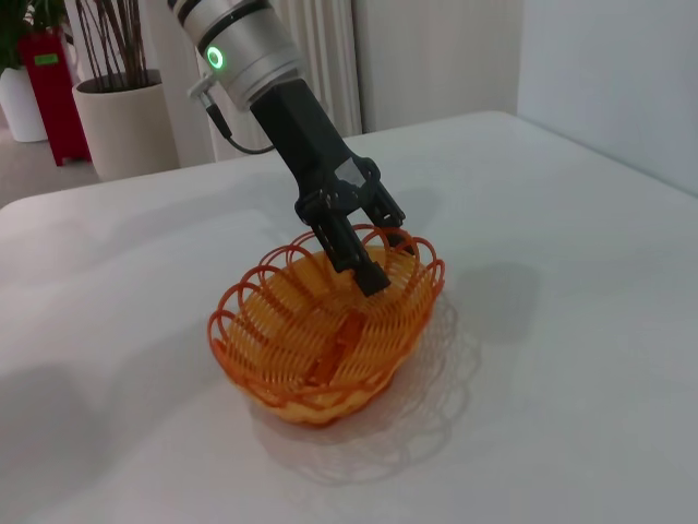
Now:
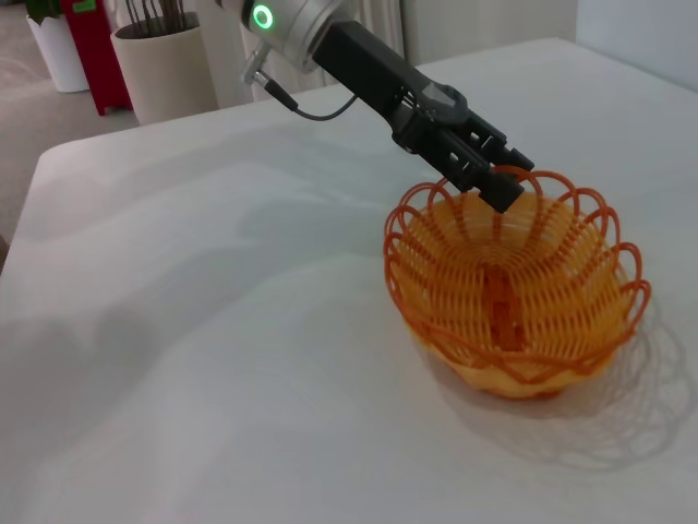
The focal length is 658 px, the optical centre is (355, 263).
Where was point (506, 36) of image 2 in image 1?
[456, 104]
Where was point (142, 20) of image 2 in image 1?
[104, 75]
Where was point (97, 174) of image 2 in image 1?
[54, 230]
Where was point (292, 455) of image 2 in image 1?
[237, 509]
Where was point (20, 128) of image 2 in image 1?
out of view
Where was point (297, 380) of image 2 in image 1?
[244, 435]
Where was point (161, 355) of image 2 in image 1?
[112, 411]
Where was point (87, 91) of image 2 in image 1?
[45, 141]
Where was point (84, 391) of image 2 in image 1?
[34, 446]
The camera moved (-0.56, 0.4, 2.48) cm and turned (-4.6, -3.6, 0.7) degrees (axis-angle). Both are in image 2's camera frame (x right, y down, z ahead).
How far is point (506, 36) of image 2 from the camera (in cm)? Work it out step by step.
Match in image 1: (456, 104)
Lens distortion: small
Without the rotation = (456, 104) rotated by (4.6, 3.6, -0.7) degrees = (499, 43)
Disparity in x = 499 - 506 = -7 px, too small to triangulate
Depth: about 128.4 cm
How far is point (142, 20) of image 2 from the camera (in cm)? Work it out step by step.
Match in image 1: (104, 75)
Lens distortion: small
Without the rotation = (104, 75) rotated by (4.6, 3.6, -0.7) degrees = (142, 24)
Disparity in y = 24 - 20 = 4 px, too small to triangulate
Depth: about 235.1 cm
